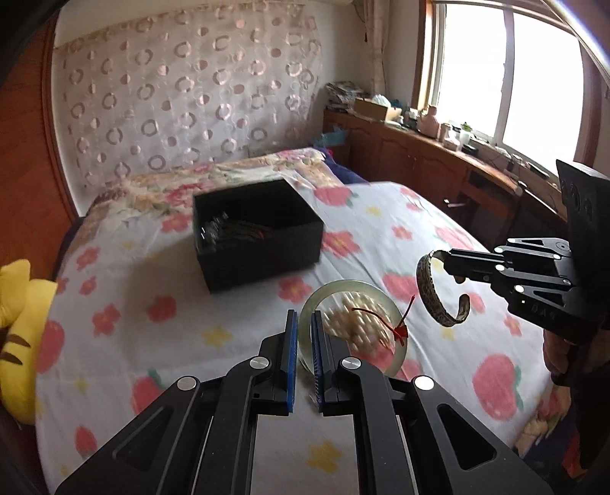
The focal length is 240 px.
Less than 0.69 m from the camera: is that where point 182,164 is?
no
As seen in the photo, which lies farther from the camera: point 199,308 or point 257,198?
point 257,198
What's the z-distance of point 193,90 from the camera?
1.346 m
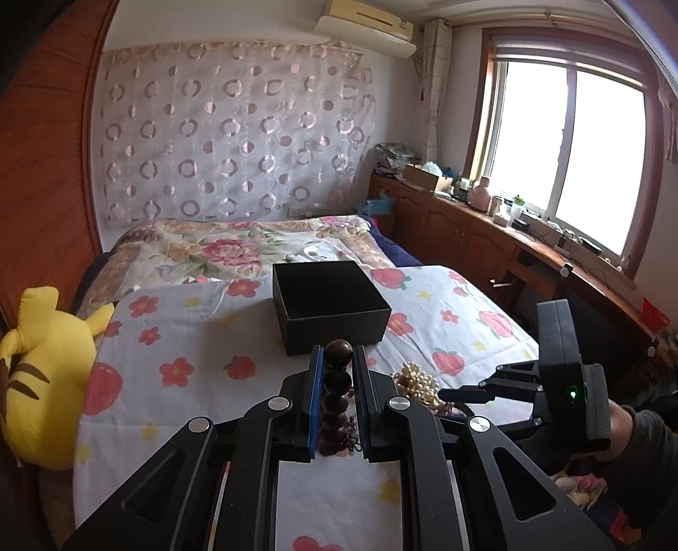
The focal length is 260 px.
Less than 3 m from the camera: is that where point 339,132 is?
yes
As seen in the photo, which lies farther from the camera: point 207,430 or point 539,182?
point 539,182
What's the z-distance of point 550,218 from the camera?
1.292 m
